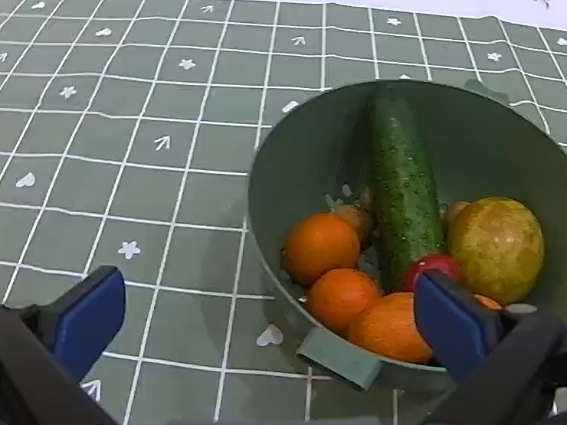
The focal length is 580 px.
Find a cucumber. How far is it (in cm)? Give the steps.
Location: (403, 191)
Opposite edges: (369, 190), (435, 182)
Span in the image = sqrt((435 - 369)^2 + (190 - 182)^2) = 66 px
True span: about 3.8 cm
Depth = focal length * true span / span in the image = 580 * 3.8 / 66 = 33.4 cm
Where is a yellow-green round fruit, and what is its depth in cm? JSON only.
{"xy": [499, 249], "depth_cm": 29.2}
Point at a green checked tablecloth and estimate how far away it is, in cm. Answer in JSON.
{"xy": [50, 122], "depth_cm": 44.4}
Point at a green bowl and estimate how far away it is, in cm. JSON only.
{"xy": [548, 161], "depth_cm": 32.2}
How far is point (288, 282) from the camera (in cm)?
32.6
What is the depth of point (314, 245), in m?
0.317
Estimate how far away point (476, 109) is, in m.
0.350
